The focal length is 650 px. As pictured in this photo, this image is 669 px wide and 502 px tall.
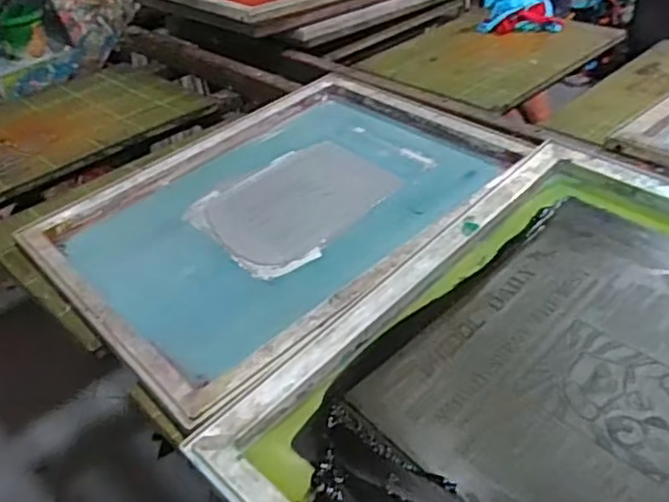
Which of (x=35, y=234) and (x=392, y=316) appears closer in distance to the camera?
(x=392, y=316)

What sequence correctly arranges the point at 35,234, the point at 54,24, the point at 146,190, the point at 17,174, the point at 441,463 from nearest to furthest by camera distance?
1. the point at 441,463
2. the point at 35,234
3. the point at 146,190
4. the point at 17,174
5. the point at 54,24

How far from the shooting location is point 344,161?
1174mm

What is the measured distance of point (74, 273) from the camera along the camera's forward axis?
3.173 feet

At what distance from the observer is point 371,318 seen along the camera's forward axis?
0.816 metres

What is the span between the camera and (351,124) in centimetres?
131.4

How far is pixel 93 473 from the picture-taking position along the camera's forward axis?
177.7cm

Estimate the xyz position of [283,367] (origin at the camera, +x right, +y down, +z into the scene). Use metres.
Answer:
(-0.061, 0.136, 0.764)

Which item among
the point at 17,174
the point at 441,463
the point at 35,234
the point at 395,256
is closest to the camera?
the point at 441,463

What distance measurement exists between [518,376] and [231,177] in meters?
0.667

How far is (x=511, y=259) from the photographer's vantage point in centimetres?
92.5

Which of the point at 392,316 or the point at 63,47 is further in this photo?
the point at 63,47

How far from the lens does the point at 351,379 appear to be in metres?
0.776

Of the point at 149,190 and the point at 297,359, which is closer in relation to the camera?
the point at 297,359

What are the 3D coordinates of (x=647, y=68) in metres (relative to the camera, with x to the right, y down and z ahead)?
(0.776, -0.457, 1.682)

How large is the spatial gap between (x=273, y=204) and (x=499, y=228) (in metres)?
0.356

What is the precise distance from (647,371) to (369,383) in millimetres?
310

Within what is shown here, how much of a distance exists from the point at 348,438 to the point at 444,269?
279 millimetres

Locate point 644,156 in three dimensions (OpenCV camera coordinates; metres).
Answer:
(0.527, -0.164, 1.162)

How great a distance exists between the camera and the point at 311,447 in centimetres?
70.5

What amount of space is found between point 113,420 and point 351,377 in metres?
1.304

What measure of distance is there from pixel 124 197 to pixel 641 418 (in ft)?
2.835

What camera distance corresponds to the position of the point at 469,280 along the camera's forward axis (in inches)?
35.31
